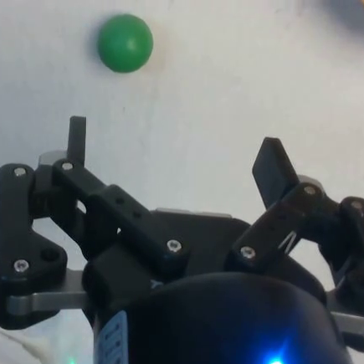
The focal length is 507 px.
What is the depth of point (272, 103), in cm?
44.7
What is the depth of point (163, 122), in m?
0.466
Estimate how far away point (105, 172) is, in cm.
50.4
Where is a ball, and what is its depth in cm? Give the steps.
Position in the image: (125, 42)
Endpoints: (96, 43), (153, 43)
Apparent span = 153 - 96 = 57 px
Real span ≈ 4.3 cm
Depth = focal length · real span / apparent span = 507 · 4.3 / 57 = 38.2 cm
